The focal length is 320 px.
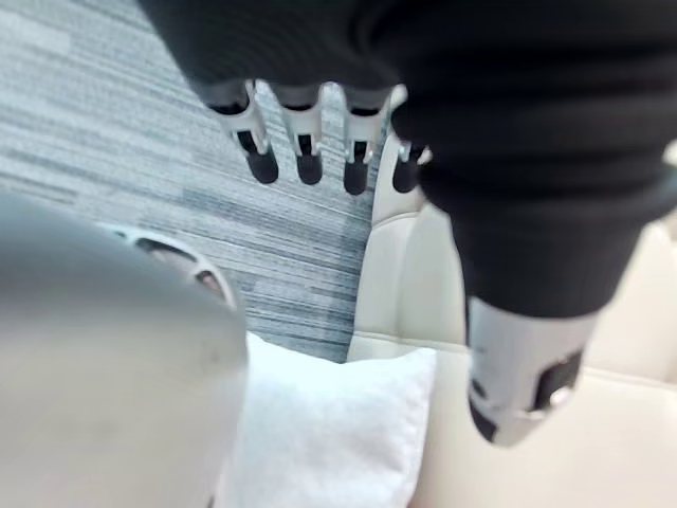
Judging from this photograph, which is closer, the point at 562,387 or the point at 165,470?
the point at 562,387

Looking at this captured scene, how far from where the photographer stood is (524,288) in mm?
63

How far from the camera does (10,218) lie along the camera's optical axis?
0.119 metres

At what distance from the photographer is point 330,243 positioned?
23.59 inches

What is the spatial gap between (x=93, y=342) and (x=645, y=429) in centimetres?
44.2

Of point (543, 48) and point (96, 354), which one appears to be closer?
point (543, 48)

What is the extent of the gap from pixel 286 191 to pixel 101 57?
342 mm

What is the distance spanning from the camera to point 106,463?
0.124m

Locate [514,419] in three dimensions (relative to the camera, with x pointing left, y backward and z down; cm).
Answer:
(-4.6, -8.6, 4.2)

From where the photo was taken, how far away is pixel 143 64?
512 mm

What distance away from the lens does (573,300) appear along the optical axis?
62 millimetres

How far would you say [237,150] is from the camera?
0.553 metres

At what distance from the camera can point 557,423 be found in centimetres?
26.1

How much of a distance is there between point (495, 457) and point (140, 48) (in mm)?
728

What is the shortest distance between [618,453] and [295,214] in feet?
1.708

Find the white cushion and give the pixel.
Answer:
(328, 434)

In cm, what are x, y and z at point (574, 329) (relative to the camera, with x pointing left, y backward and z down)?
(-4.8, -6.6, 1.3)

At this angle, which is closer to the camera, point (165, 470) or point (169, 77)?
point (165, 470)
